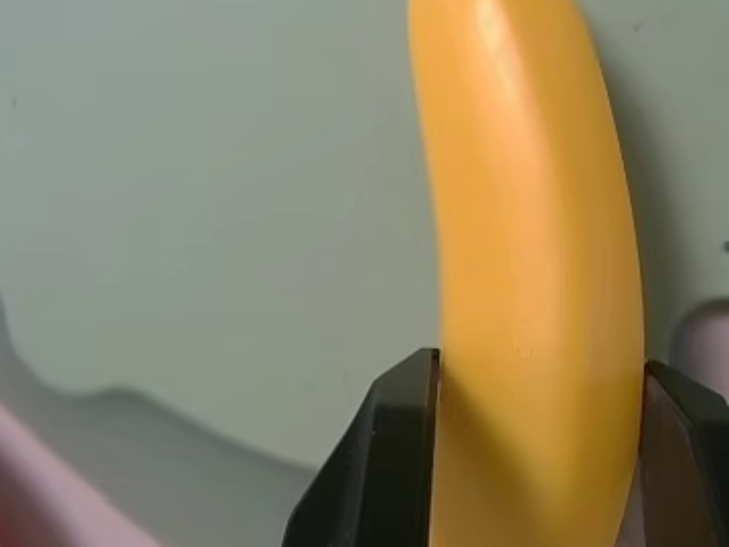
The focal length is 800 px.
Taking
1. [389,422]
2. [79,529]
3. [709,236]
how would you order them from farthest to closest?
[79,529]
[709,236]
[389,422]

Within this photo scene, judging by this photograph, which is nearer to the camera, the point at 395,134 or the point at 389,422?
the point at 389,422

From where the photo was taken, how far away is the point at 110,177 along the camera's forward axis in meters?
0.196

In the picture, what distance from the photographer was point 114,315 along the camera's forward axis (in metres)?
0.197

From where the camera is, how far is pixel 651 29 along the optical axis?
147 millimetres

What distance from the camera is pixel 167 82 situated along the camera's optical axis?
0.620 ft

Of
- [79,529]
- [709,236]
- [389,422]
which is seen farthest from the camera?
[79,529]

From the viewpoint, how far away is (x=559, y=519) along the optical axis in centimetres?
11.7

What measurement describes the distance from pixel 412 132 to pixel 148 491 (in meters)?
0.106

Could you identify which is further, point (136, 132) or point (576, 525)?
point (136, 132)

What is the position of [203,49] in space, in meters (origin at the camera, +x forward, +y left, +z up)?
(0.185, 0.034, 0.048)

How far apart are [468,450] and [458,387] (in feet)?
0.033

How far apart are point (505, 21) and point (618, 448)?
6.5 cm

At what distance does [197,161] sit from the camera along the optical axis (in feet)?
0.612

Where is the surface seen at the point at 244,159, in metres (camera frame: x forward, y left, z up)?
(0.182, 0.026, 0.025)

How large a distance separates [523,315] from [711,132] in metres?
0.059

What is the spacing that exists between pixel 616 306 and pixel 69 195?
138mm

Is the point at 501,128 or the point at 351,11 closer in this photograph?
the point at 501,128

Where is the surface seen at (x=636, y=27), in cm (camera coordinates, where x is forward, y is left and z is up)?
(14.8, -5.1, 4.6)

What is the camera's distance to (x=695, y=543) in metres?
0.091

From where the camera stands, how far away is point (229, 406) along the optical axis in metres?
0.187

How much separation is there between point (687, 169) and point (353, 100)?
0.069 meters

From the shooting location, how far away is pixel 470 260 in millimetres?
122
